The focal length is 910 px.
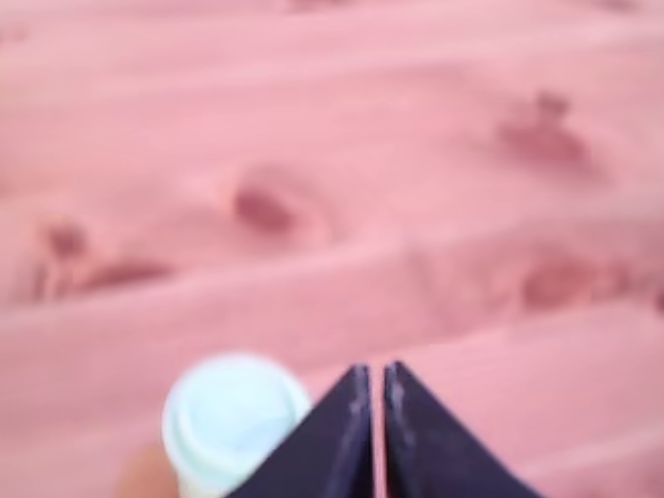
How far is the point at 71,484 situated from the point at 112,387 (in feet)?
0.102

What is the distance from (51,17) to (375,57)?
13.8 cm

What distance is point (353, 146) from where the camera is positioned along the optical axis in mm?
358

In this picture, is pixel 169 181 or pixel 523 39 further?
pixel 523 39

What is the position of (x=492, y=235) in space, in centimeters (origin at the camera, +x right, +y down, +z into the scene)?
(6.0, -0.5, 33.9)

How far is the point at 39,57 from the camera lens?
1.176 feet

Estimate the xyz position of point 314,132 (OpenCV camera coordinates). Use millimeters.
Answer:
(-7, -46, 359)

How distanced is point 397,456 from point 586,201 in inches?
10.98

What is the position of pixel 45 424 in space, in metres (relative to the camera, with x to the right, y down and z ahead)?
(-0.079, 0.048, 0.258)

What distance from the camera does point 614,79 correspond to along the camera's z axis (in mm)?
421

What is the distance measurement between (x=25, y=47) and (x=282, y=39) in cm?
10.7

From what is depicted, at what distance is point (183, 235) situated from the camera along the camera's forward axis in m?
0.312

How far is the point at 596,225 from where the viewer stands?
0.352 m

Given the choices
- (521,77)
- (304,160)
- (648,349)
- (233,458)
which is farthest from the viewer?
(521,77)

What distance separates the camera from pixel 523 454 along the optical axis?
28.0 centimetres

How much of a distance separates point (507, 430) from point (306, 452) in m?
0.195

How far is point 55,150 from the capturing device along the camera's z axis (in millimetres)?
327

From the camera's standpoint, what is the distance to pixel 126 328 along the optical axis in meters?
0.283

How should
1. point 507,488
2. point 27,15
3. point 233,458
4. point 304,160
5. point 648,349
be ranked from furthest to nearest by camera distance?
point 27,15 → point 304,160 → point 648,349 → point 233,458 → point 507,488

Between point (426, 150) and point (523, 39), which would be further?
point (523, 39)

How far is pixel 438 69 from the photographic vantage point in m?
0.402

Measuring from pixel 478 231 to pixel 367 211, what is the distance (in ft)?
0.139
